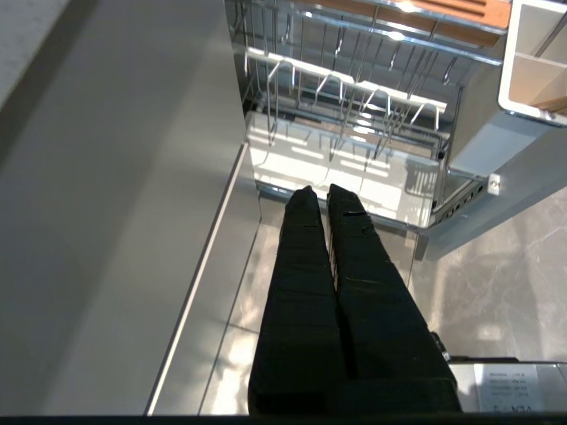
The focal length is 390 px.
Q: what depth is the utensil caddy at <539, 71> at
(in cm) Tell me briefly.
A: It's 41.2 centimeters away.
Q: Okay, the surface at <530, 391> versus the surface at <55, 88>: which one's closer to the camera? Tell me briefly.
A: Pretty sure it's the surface at <55, 88>.
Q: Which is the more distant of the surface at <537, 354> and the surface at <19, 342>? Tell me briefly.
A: The more distant is the surface at <537, 354>.
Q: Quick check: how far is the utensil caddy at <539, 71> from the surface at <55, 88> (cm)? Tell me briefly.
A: About 46.1 centimeters, straight-line.
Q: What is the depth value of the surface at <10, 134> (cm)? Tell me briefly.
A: About 13.8 centimeters from the camera.
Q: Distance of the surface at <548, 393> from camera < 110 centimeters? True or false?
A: true
